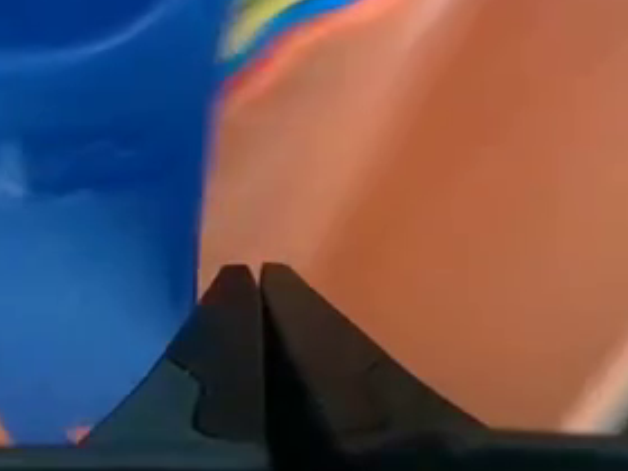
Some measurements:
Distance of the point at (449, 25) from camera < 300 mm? Yes
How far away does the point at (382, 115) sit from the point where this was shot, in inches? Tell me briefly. Looking through the camera, the point at (382, 115) is about 7.4 in away.
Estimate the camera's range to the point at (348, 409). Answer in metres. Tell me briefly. The point at (348, 409) sits 0.068 m from the camera.
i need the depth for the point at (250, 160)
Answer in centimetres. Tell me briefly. The distance between the lens and the point at (250, 160) is 18.3 cm.
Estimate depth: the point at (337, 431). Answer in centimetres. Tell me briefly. The point at (337, 431) is at a depth of 6.6 cm.
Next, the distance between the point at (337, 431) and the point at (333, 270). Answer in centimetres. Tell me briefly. distance from the point at (337, 431) to the point at (333, 270) is roughly 13.2 cm
